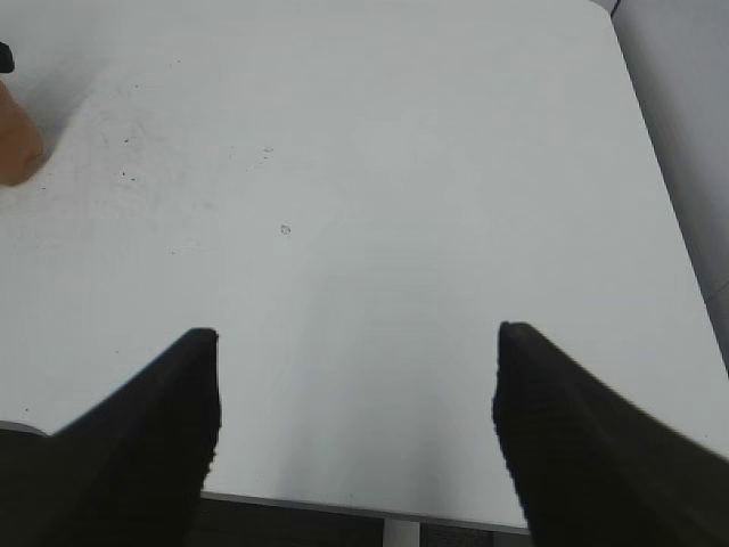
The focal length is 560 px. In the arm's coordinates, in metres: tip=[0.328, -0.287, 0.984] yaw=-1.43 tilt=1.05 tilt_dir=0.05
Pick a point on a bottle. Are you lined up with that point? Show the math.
Bottle: at (13, 141)
Spot straight below the gripper: (294, 539)
Offset right in the picture ≈ -0.204 m
Offset up in the picture ≈ 0.241 m
Picture right, in the arm's axes = (cos(yaw), sin(yaw)) = (cos(-1.43), sin(-1.43)) = (0.140, -0.990)
Picture up, in the arm's axes = (-sin(yaw), cos(yaw)) = (0.990, 0.140)
Move = offset right × picture right + offset up × picture up = -0.204 × (0.140, -0.990) + 0.241 × (0.990, 0.140) = (0.210, 0.236) m
Target = tip + move = (0.328, -0.287) + (0.210, 0.236) = (0.538, -0.051) m
Distance to move = √(0.210² + 0.236²) = 0.316 m
Lined up (within 0.02 m)? 0.316 ≥ 0.02, so no
